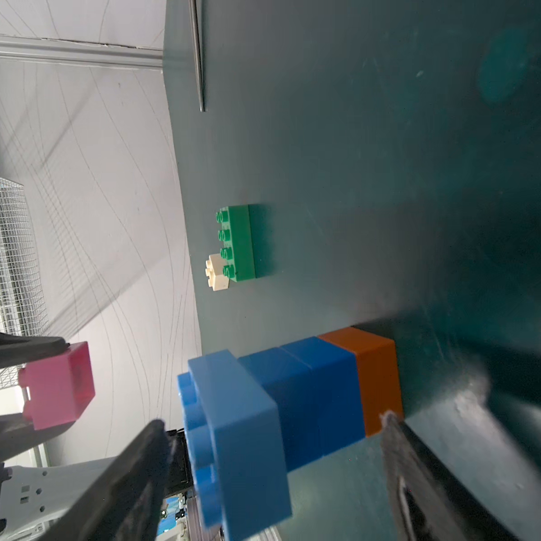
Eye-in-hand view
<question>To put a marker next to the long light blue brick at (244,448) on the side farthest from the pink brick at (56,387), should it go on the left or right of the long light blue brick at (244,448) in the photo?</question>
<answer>Right.</answer>
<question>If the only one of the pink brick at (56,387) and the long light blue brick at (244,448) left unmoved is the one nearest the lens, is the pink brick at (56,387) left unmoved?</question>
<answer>No.</answer>
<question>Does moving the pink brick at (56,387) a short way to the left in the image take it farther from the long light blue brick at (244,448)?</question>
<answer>Yes.</answer>
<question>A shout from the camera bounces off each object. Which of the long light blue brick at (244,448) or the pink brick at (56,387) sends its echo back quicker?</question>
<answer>The long light blue brick.</answer>
